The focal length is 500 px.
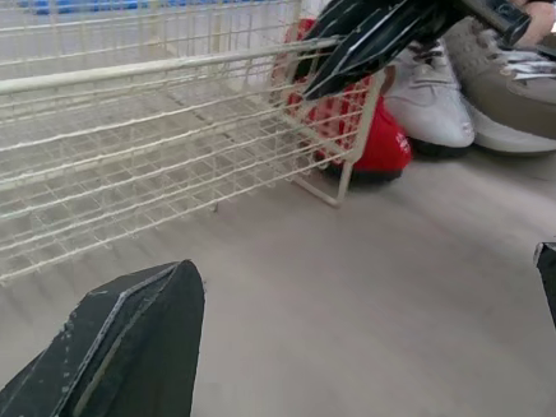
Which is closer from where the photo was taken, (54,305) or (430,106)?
(54,305)

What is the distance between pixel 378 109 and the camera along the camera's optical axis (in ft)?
1.071

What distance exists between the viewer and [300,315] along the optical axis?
0.220 metres

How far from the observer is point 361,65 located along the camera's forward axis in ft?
0.752

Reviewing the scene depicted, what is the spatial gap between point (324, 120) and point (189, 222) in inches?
3.98

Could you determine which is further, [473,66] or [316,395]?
[473,66]

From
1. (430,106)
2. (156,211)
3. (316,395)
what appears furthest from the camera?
(430,106)

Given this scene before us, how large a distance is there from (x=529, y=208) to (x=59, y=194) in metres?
0.286

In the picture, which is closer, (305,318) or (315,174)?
(305,318)

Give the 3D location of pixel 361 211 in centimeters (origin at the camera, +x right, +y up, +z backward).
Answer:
(4.9, -0.1, -29.2)

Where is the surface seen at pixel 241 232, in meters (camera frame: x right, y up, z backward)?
(-0.018, -0.012, -0.261)

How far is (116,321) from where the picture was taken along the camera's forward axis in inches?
2.72

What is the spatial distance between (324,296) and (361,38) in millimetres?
117

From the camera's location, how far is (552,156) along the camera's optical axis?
1.303 feet

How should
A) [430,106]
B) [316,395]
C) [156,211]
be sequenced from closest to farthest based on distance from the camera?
[316,395] → [156,211] → [430,106]

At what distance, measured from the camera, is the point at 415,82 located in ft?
1.239

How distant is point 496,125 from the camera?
1.274 ft

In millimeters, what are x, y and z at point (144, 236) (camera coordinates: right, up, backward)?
(-63, -14, -248)

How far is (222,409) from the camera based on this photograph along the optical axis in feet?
0.580

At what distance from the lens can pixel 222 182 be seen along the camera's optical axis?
296 millimetres

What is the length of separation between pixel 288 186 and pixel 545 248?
212 mm

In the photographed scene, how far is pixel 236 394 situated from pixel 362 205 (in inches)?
5.86

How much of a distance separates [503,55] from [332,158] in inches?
7.90
